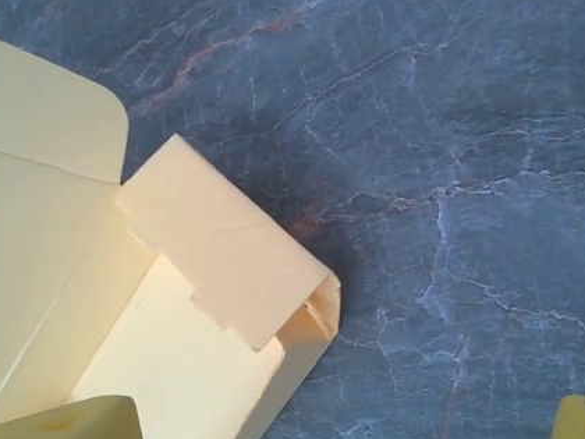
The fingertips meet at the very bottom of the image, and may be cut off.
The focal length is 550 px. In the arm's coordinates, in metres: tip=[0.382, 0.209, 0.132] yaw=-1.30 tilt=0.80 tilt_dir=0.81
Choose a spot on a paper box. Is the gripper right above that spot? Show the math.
Paper box: pixel (55, 283)
Where the gripper would land: (496, 373)
Gap right in the picture: about -0.164 m
Gap up in the picture: about 0.034 m
Picture right, in the arm's axes = (cos(yaw), sin(yaw)) = (cos(-1.30), sin(-1.30)) = (0.267, -0.964)
Picture up, in the arm's axes = (-sin(yaw), cos(yaw)) = (0.964, 0.267)
Move = gap right * picture right + gap up * picture up = -0.164 * (0.267, -0.964) + 0.034 * (0.964, 0.267) = (-0.011, 0.167) m
New position = tip + move = (0.382, 0.209) + (-0.011, 0.167) = (0.371, 0.376) m
Distance to move = sqrt((-0.011)^2 + 0.167^2) = 0.167 m
Lined up (within 0.02 m)? 0.167 >= 0.02, so no
